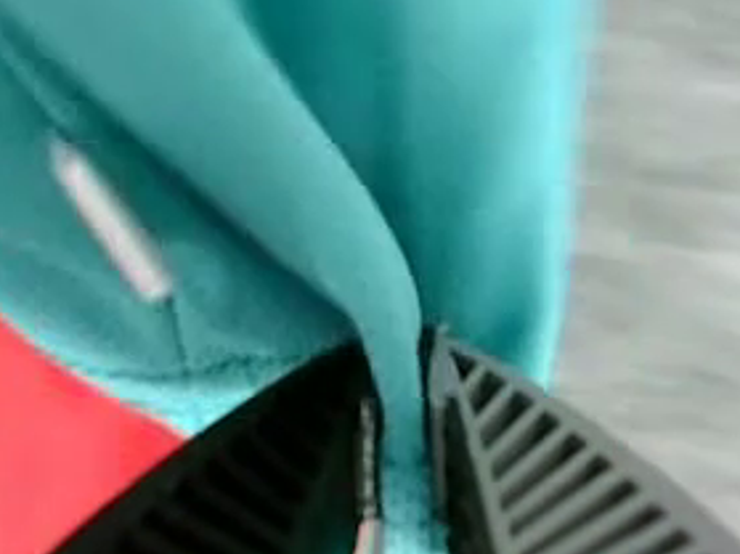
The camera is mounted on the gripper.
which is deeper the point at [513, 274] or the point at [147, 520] the point at [513, 274]
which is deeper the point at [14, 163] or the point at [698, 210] the point at [698, 210]
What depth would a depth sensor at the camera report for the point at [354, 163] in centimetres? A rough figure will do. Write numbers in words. fourteen centimetres
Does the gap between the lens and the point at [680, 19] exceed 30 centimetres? no
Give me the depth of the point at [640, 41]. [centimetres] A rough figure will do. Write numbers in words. fourteen centimetres
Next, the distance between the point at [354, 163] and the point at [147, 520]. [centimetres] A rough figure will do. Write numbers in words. five centimetres
